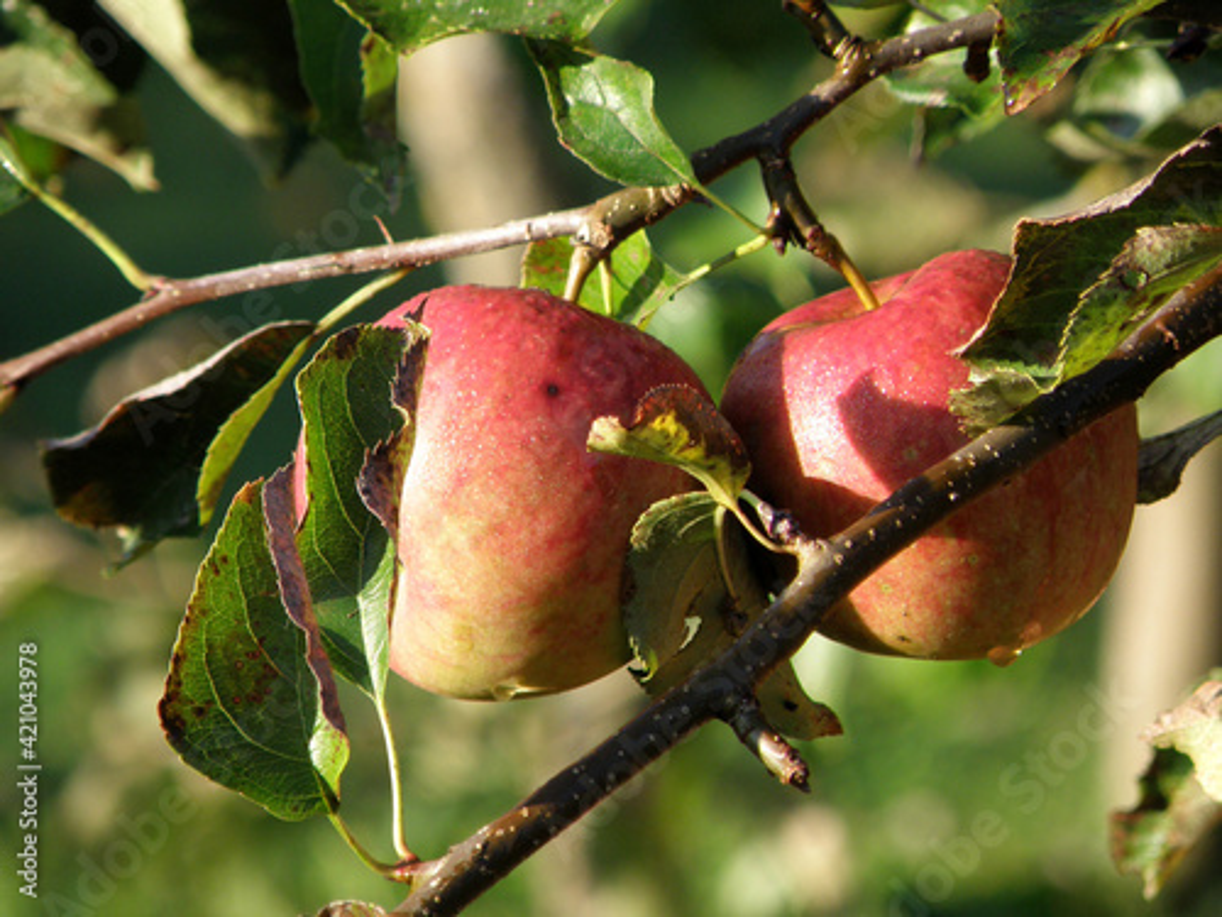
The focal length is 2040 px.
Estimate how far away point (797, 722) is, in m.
0.382
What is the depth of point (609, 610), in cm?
36.4
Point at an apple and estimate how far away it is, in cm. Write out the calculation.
Position in the image: (893, 429)
Edge pixels: (790, 311), (1064, 624)
Size in the image = sqrt((1064 - 790)**2 + (624 - 311)**2) = 416 px
True size ~ 7.5 cm
Depth = focal length * true size / size in the image = 2040 * 7.5 / 416 = 36.8 cm
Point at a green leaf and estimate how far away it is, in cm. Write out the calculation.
Position in the image: (358, 487)
Edge pixels: (348, 678), (362, 326)
Size in the image = sqrt((362 - 348)**2 + (678 - 326)**2) = 352 px
True size ~ 6.0 cm
Depth = focal length * true size / size in the image = 2040 * 6.0 / 352 = 34.8 cm
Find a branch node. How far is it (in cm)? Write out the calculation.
Position in the image: (768, 744)
Edge pixels: (736, 705), (807, 791)
Size in the image = sqrt((807 - 736)**2 + (791 - 705)**2) = 112 px
True size ~ 1.7 cm
Depth = focal length * true size / size in the image = 2040 * 1.7 / 112 = 31.0 cm
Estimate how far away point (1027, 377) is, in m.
0.332
